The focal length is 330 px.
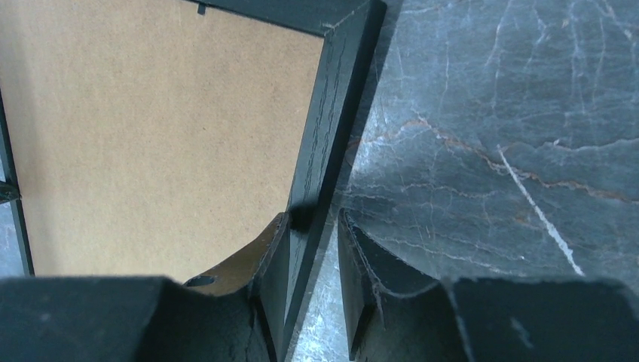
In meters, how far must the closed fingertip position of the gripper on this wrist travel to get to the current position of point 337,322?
0.065

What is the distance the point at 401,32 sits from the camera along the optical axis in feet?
0.395

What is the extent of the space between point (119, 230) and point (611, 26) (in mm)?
293

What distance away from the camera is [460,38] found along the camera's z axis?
0.112 metres

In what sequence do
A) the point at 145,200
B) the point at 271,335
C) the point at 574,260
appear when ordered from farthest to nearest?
1. the point at 145,200
2. the point at 574,260
3. the point at 271,335

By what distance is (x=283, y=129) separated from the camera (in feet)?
0.486

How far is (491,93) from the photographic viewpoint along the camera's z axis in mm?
111

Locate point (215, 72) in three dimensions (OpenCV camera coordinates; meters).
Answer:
(-0.050, -0.054, 0.160)

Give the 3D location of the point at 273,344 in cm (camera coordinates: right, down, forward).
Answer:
(-1.2, 4.3, 8.6)

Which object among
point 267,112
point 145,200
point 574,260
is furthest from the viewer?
point 145,200

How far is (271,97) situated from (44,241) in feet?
1.086

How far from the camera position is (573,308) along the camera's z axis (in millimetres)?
32

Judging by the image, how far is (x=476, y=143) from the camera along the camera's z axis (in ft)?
0.387

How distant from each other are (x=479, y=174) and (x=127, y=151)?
207 millimetres

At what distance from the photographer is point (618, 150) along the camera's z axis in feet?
0.325

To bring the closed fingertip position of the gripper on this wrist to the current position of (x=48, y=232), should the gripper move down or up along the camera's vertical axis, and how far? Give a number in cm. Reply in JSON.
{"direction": "down", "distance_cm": 3.3}

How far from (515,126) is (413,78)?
39mm

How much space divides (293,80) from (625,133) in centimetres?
11.5

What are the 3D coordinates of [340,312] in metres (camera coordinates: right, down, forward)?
(0.012, 0.069, 0.172)

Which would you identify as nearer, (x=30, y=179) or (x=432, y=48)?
(x=432, y=48)

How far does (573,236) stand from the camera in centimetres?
11.1

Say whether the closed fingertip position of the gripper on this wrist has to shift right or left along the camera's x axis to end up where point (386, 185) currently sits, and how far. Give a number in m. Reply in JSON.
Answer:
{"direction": "right", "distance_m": 0.031}

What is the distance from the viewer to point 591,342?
30 mm

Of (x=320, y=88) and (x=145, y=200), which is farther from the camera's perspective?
(x=145, y=200)

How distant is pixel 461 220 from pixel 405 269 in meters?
0.058

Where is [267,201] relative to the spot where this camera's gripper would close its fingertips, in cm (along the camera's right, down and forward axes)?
(-2.4, -0.7, 1.6)

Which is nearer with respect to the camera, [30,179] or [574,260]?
[574,260]
